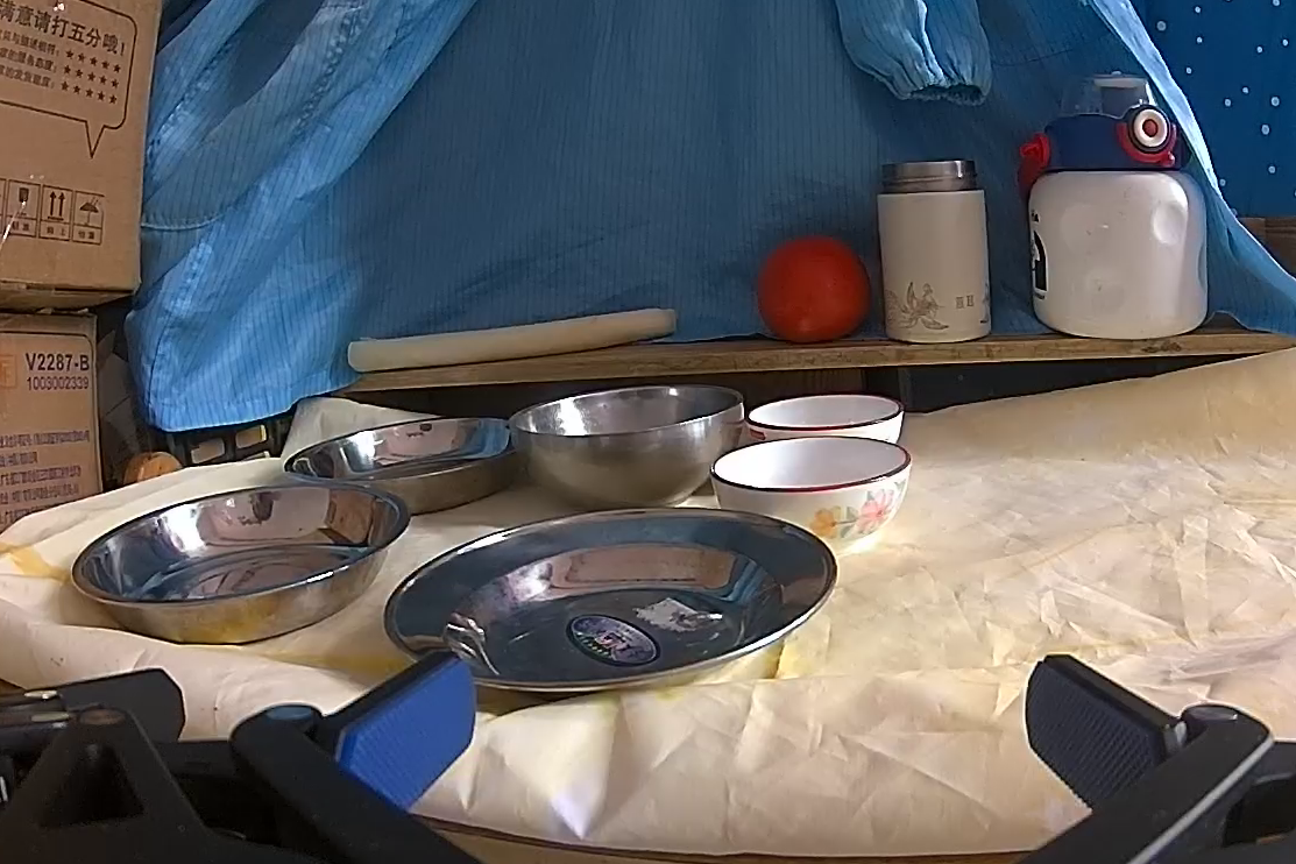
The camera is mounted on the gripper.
### Looking at this image, is the rolling pin placed to the right or the left of the white bottle?
1) left
2) right
1

### Direction check: does moving the rolling pin to the flask mean going left or right in the image?
1) left
2) right
2

### Regarding the picture, is the deep plate near <242, 542> down or up from the orange ball?
1) up
2) down
2

### Would moving the deep plate near <242, 542> left or right bring it to the horizontal centre of the image?
1) left
2) right
2

### quick one: does the orange ball move right or left to get to the deep plate near <242, 542>?
1) right
2) left
2

### Along the camera's depth axis, is the flat plate near <613, 594> farther or closer than the orange ball?
1) closer
2) farther
1

### The flat plate near <613, 594> is the target. Which way does the orange ball have to move in the image to reach it, right or left?
1) right
2) left
2

